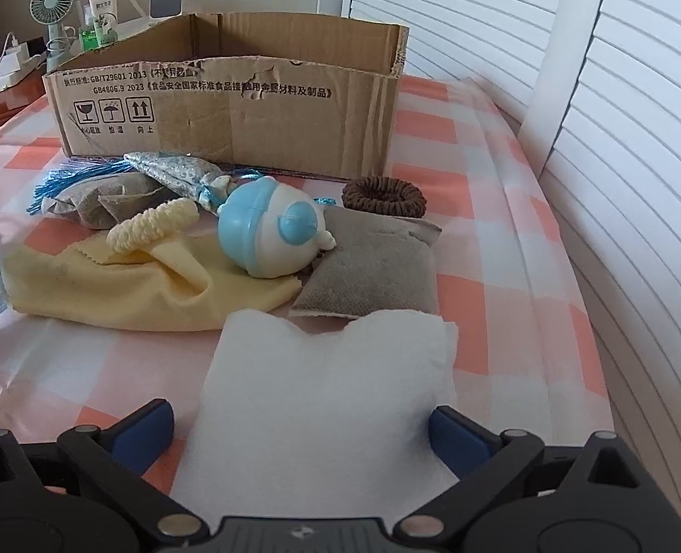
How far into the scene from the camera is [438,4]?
21.32 inches

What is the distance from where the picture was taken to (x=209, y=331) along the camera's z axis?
174 millimetres

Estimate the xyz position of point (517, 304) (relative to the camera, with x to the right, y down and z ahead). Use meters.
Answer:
(0.095, 0.013, 0.205)

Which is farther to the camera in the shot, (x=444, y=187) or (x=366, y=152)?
(x=444, y=187)

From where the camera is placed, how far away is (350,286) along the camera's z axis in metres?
0.180

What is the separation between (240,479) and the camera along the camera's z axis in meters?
0.123

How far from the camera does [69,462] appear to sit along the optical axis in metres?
0.061

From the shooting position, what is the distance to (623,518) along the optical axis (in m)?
0.048

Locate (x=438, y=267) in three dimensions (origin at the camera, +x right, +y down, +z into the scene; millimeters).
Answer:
(53, -5, 217)

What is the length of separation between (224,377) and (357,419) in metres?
0.054

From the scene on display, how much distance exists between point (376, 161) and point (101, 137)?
0.656 ft

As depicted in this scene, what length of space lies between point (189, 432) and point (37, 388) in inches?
3.04

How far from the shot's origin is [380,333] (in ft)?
0.532

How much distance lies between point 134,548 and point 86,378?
0.133 meters

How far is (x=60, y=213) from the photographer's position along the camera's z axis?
218 mm

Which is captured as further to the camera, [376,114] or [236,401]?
[376,114]

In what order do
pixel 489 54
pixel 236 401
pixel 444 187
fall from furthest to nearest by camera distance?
1. pixel 489 54
2. pixel 444 187
3. pixel 236 401

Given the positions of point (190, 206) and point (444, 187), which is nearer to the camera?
point (190, 206)

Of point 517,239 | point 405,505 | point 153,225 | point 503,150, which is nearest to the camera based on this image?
point 405,505

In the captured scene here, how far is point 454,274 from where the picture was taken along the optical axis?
0.214 m

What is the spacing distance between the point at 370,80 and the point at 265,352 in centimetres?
15.7

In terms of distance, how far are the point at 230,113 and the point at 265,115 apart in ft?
0.075

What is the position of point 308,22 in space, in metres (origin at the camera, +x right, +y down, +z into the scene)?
(-0.029, -0.289, 0.400)
